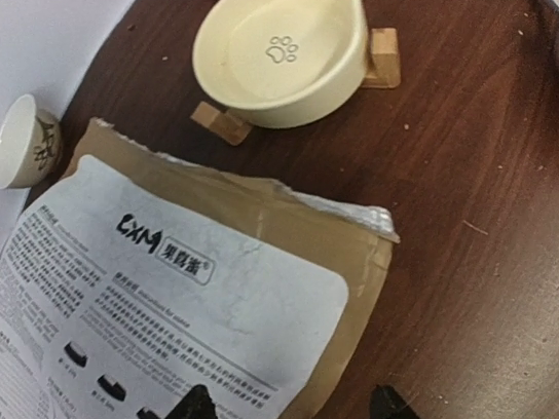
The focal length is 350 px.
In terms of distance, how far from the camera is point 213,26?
243 mm

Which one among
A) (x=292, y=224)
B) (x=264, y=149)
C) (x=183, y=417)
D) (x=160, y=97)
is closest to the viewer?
(x=183, y=417)

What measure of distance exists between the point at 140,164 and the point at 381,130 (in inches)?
6.64

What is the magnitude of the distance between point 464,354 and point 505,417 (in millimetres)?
58

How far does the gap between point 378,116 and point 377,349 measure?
161 millimetres

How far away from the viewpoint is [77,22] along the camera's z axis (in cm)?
35.6

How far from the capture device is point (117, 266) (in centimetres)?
18.9

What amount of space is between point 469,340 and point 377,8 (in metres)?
0.26

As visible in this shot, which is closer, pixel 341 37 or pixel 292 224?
pixel 292 224

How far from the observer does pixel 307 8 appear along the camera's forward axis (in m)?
0.24

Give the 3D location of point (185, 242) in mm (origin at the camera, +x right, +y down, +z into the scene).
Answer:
(-54, 19, 192)

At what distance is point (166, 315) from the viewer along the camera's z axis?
16.8 cm

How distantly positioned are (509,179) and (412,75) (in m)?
0.10

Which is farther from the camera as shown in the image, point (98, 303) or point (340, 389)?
point (340, 389)

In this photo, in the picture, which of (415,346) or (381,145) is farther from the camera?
(381,145)

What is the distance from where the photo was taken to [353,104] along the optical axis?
0.24m

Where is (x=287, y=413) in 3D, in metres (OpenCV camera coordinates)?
(0.003, 0.090, 0.135)

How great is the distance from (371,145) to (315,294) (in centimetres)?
12.2

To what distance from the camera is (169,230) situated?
7.81 inches

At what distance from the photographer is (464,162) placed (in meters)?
0.21

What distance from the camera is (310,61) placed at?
0.759 feet

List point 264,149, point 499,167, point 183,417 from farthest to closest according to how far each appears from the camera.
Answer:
point 264,149
point 499,167
point 183,417

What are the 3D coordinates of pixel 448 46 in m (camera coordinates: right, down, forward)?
(0.127, -0.125, 0.221)
